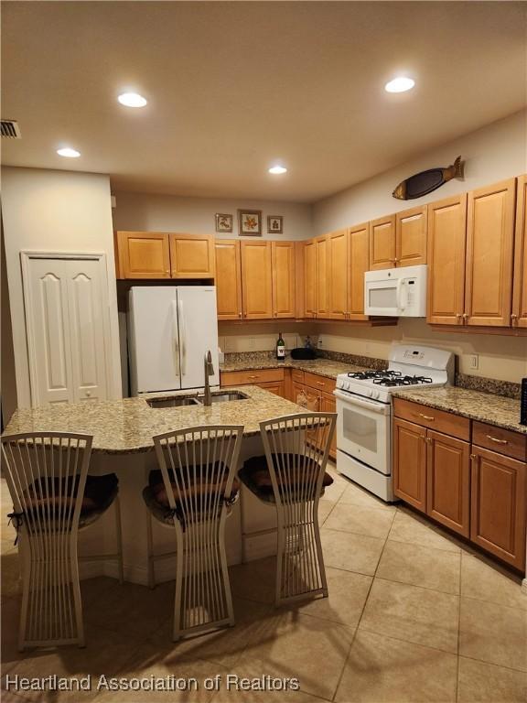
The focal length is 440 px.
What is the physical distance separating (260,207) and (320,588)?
4.17 meters

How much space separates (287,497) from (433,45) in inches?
90.4

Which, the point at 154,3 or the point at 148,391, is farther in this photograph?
the point at 148,391

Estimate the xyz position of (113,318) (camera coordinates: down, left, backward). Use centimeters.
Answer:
(-31, 138, -408)

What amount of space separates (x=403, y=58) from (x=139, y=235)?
292cm

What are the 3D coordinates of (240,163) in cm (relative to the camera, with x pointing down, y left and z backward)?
(-161, 20, -379)

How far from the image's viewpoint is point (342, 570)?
8.68ft

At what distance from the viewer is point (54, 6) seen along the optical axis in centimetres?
177

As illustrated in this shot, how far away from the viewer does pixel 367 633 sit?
2.11 m

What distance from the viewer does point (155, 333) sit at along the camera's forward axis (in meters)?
4.26

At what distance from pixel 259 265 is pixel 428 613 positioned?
3727 millimetres

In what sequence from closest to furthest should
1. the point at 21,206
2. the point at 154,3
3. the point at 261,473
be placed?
the point at 154,3 < the point at 261,473 < the point at 21,206

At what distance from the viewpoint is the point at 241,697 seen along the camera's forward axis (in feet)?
5.85

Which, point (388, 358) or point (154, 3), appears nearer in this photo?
point (154, 3)

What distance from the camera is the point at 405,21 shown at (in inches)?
74.8

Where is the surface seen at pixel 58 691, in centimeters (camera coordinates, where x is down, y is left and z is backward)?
(140, 84, -182)

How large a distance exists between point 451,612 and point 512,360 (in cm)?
167

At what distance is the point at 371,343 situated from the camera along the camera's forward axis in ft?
15.1

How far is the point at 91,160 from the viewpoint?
360 centimetres

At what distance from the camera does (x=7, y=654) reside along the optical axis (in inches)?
79.6

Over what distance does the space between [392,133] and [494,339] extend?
64.9 inches

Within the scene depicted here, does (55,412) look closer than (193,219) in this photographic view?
Yes

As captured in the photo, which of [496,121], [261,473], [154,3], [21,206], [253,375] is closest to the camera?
[154,3]
